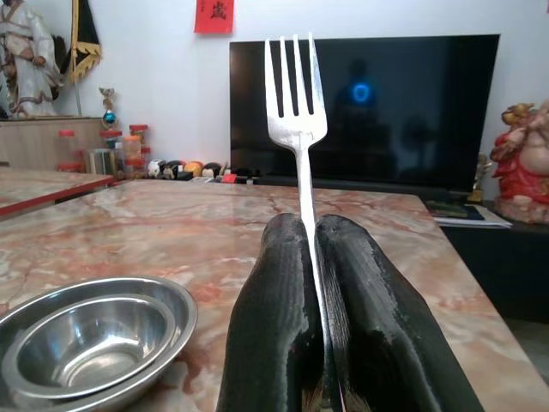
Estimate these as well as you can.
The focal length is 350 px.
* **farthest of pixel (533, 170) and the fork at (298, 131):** pixel (533, 170)
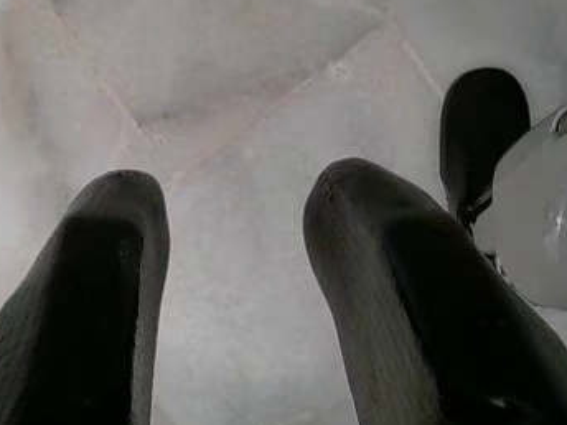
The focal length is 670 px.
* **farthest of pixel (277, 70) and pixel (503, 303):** pixel (277, 70)
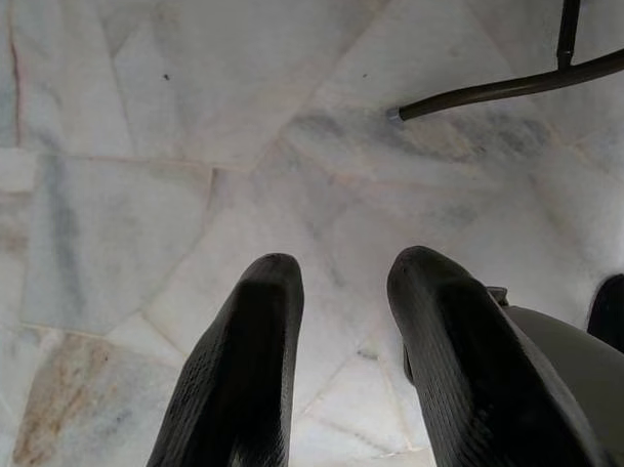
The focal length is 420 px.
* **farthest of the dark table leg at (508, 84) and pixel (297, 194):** pixel (297, 194)
